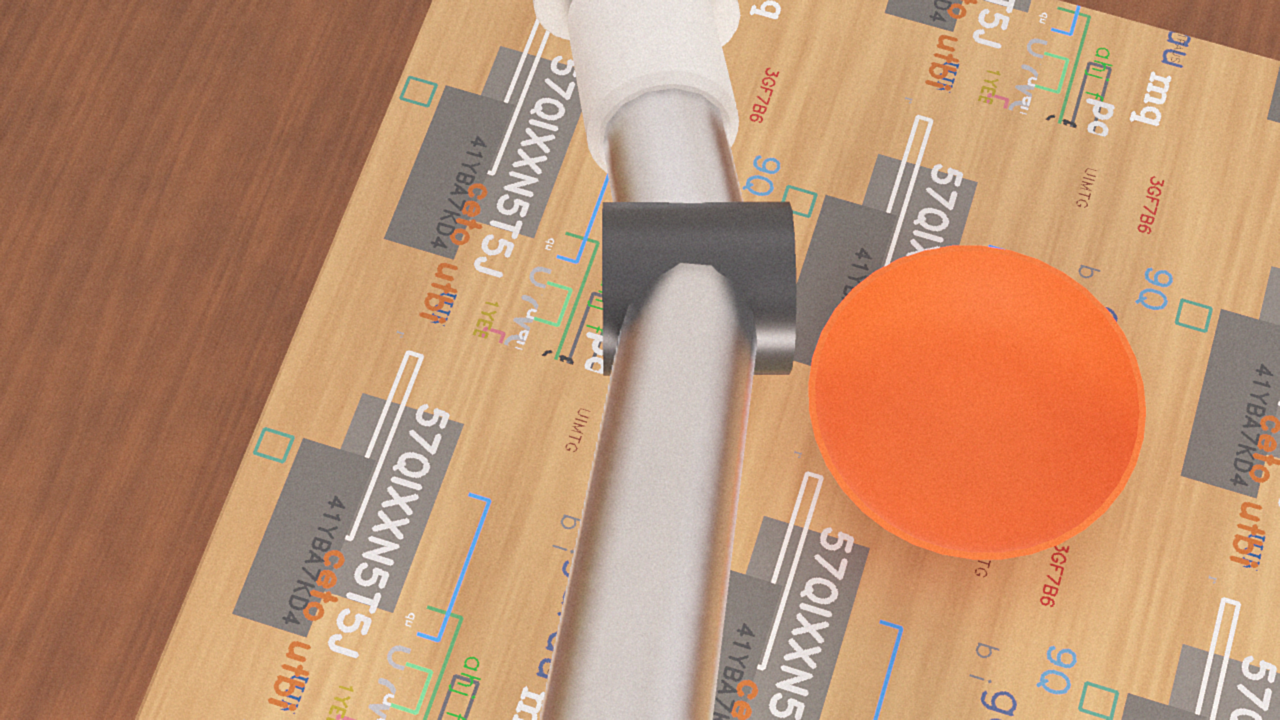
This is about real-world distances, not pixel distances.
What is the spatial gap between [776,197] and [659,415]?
1.596 ft

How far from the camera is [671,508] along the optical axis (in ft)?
1.842

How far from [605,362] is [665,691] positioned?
0.172m

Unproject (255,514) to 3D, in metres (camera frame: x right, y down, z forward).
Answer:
(-0.173, 0.070, 1.004)

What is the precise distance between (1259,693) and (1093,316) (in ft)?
0.594

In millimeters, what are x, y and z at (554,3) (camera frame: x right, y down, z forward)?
(-29, -122, 761)

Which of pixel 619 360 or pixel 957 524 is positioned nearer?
pixel 619 360

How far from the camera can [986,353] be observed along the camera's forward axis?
1.032m

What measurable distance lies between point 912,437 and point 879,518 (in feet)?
0.213

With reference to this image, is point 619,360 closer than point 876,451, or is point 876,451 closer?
point 619,360

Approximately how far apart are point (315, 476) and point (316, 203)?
0.829 m

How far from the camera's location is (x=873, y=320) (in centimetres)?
101.9

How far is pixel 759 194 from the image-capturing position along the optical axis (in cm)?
106.7

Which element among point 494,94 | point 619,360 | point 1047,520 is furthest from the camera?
point 494,94

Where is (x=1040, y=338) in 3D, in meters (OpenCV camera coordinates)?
(0.184, -0.010, 1.025)

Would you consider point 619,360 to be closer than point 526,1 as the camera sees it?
Yes

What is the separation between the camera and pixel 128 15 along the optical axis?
6.162 ft

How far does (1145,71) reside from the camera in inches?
43.07

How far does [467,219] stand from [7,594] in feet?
2.555

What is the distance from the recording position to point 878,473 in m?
1.004

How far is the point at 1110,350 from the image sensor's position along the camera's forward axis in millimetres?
1004

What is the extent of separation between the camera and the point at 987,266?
3.342ft

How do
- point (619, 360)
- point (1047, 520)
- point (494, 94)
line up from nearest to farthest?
1. point (619, 360)
2. point (1047, 520)
3. point (494, 94)
